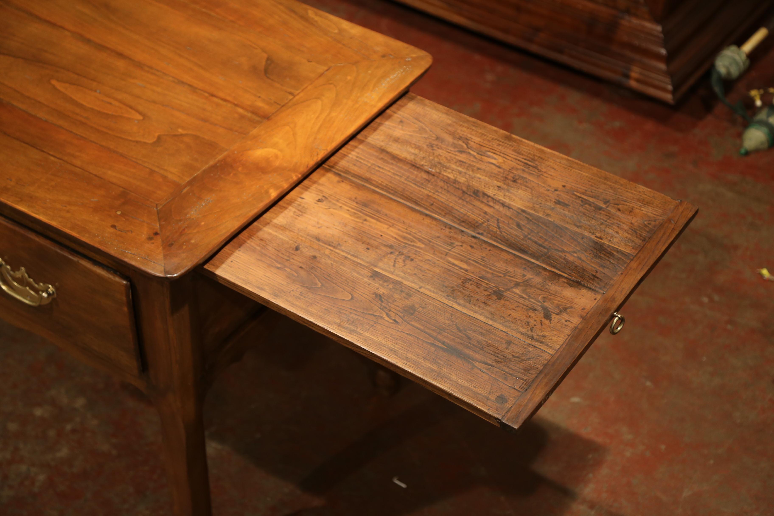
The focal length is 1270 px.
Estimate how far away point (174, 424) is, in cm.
190.7
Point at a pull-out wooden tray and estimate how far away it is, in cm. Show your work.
Pixel: (457, 257)
Endpoints: (228, 245), (650, 264)
Span in pixels = √((650 − 228)² + (264 − 245)²) = 422 px
True span ≈ 59.0 cm
Distance from the camera = focal length × true span / span in pixels = 1270 × 59.0 / 422 = 177.6 cm
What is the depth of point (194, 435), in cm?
193.3
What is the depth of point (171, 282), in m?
1.708
